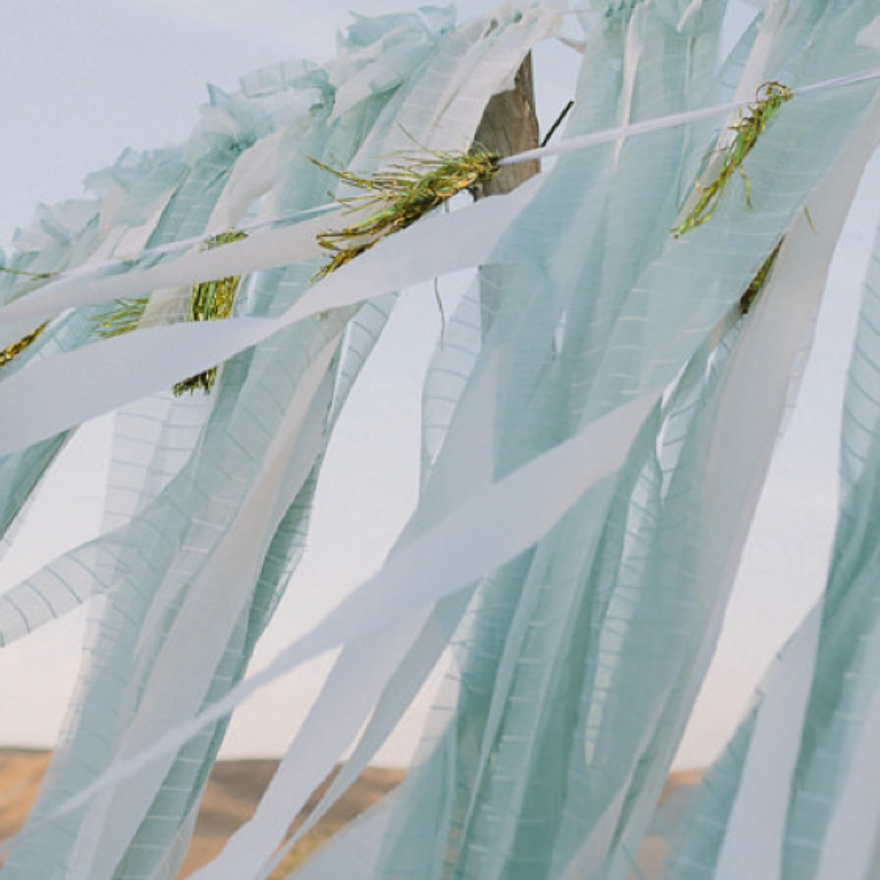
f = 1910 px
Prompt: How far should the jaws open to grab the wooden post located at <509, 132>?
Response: 6.6 cm

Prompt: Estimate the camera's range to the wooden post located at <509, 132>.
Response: 199.2 cm

